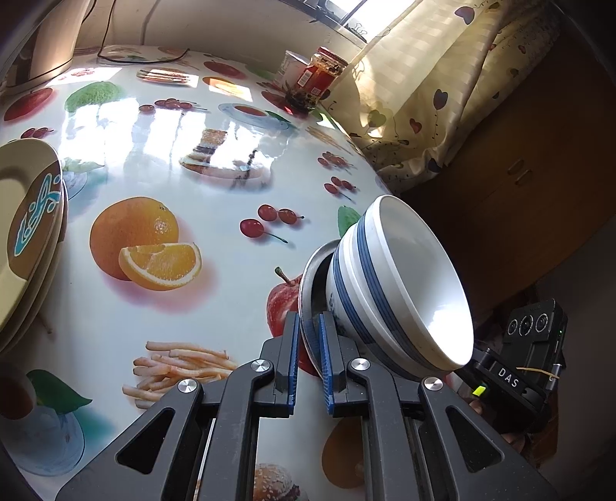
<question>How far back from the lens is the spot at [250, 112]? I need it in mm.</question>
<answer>It's roughly 286 millimeters from the lens.</answer>
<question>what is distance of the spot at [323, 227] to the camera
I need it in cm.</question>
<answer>Close to 23.5 centimeters.</answer>
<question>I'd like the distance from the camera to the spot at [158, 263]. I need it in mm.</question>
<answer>Depth: 126 millimeters.</answer>
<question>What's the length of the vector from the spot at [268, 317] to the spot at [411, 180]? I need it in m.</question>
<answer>My estimate is 0.622 meters.</answer>
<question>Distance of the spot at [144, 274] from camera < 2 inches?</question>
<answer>No</answer>
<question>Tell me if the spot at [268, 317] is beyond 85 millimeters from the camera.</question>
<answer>Yes</answer>
